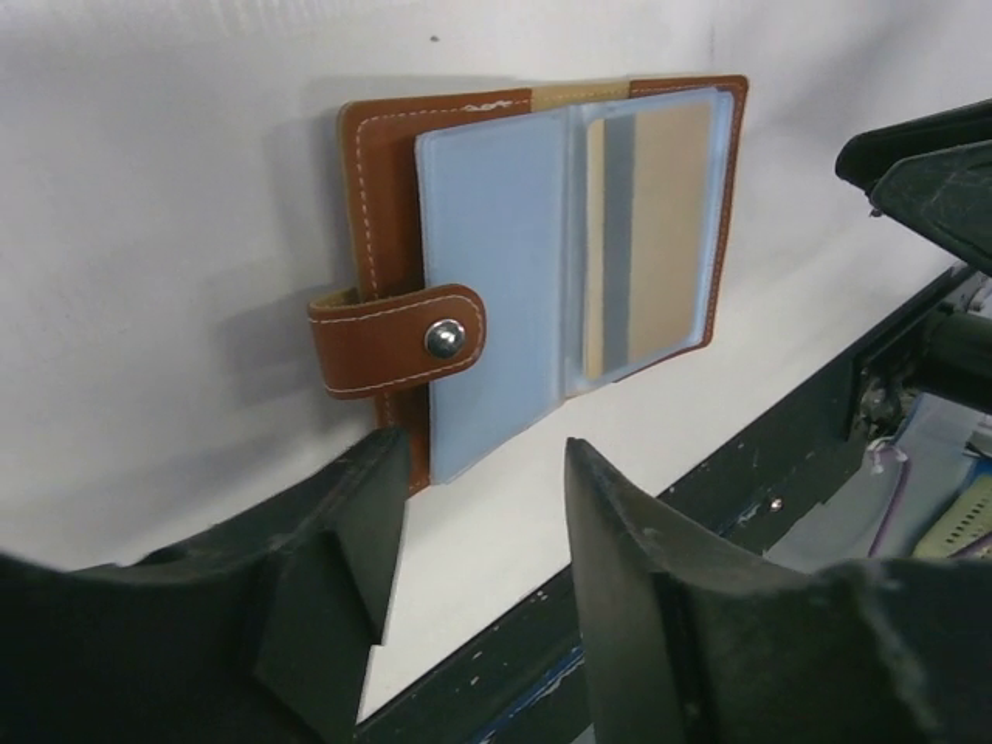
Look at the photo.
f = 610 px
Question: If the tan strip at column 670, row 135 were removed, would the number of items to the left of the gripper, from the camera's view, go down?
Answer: No

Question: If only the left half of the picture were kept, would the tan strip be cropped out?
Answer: Yes

